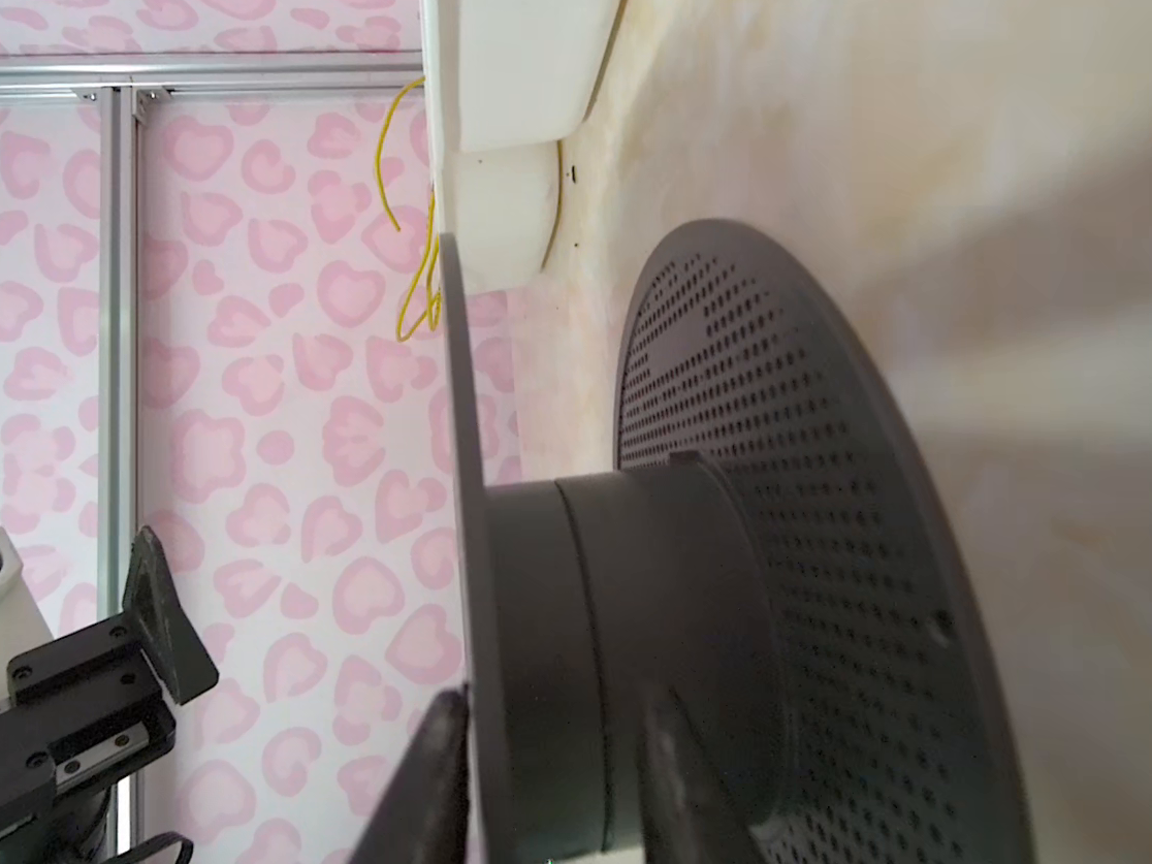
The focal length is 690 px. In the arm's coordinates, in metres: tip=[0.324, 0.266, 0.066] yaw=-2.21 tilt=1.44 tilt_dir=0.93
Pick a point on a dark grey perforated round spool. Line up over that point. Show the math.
Dark grey perforated round spool: pixel (895, 838)
Spot straight below the gripper: (906, 677)
Error right in the picture ≈ 0.008 m
Error up in the picture ≈ -0.024 m
Picture right, in the arm's axes = (cos(yaw), sin(yaw)) = (cos(-2.21), sin(-2.21)) = (-0.597, -0.803)
Picture up, in the arm's axes = (-sin(yaw), cos(yaw)) = (0.803, -0.597)
Move = error right × picture right + error up × picture up = 0.008 × (-0.597, -0.803) + (-0.024) × (0.803, -0.597) = (-0.024, 0.008) m
New position = tip + move = (0.324, 0.266) + (-0.024, 0.008) = (0.300, 0.274) m
Length of the move = √((-0.024)² + 0.008²) = 0.025 m
Lined up to begin with (within 0.02 m)? 0.025 ≥ 0.02, so no
